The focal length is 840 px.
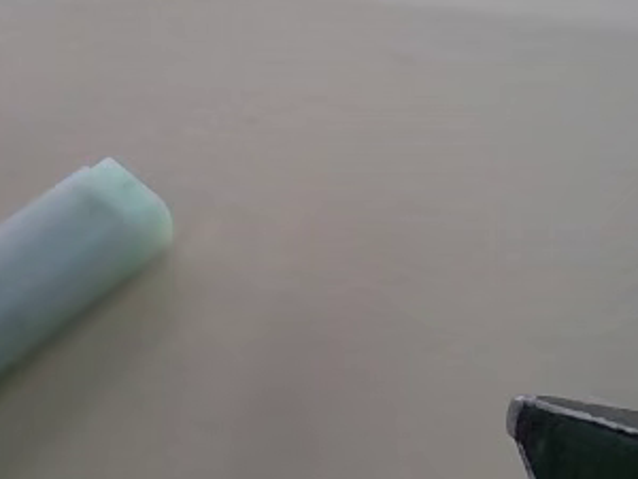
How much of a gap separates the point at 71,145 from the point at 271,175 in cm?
4.9

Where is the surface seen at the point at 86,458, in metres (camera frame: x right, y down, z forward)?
(-0.044, 0.041, 0.152)

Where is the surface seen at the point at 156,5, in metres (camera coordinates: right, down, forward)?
(-0.043, -0.062, 0.226)

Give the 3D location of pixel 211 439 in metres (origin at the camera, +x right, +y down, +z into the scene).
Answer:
(-0.020, 0.038, 0.156)

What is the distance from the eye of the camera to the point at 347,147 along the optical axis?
0.655 ft

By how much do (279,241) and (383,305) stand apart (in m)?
0.027

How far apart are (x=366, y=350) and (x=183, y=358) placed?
0.119 feet

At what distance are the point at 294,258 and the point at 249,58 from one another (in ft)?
0.200

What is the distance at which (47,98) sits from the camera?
8.10 inches

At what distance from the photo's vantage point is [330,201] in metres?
0.190

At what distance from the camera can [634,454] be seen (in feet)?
0.269

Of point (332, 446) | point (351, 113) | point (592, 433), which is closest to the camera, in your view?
point (592, 433)

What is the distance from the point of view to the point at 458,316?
0.173 m

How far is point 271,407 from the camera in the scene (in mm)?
160

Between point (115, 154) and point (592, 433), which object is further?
point (115, 154)

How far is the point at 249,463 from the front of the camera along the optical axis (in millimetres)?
153

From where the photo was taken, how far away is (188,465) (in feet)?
0.500

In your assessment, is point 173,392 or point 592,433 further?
point 173,392

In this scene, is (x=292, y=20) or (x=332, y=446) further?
(x=292, y=20)

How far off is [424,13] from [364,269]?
8.1 cm

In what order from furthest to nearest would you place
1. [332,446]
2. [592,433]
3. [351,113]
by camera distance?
[351,113]
[332,446]
[592,433]

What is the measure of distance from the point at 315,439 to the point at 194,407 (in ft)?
0.079

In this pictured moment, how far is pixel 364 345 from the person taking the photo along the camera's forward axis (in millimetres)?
169
